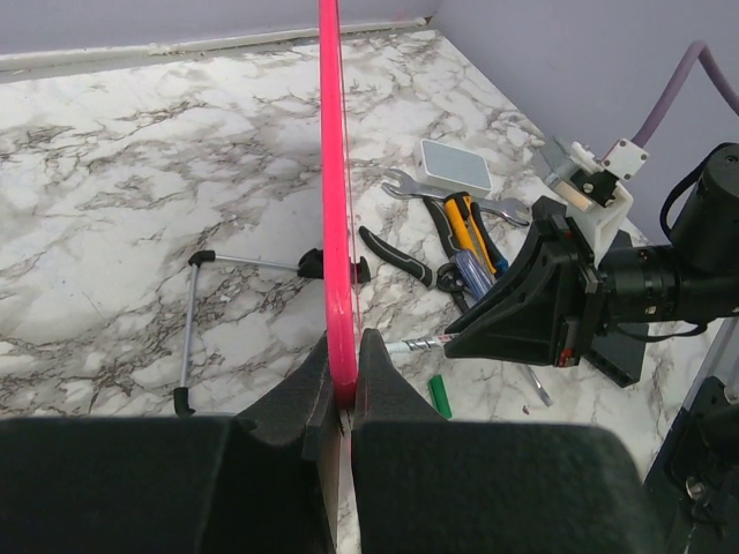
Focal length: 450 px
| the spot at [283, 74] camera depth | 60.5 centimeters |
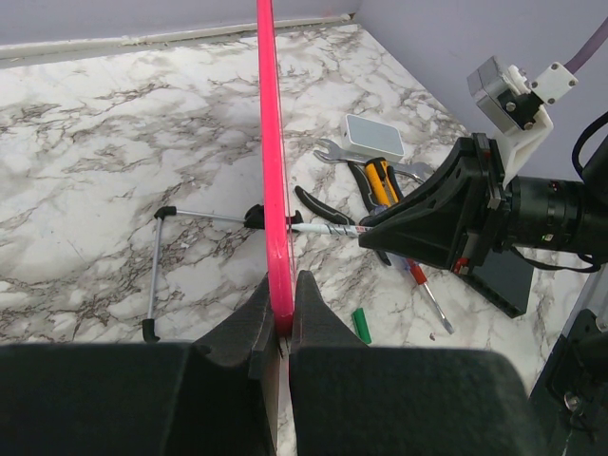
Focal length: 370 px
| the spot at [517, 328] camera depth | 53.3 centimeters |
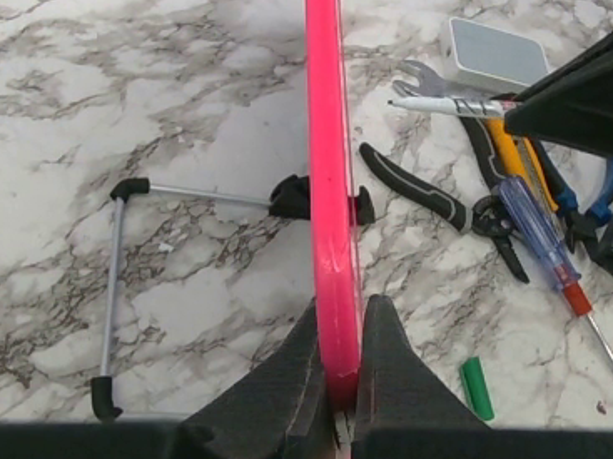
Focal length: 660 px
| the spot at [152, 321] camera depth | 39.3 centimeters |
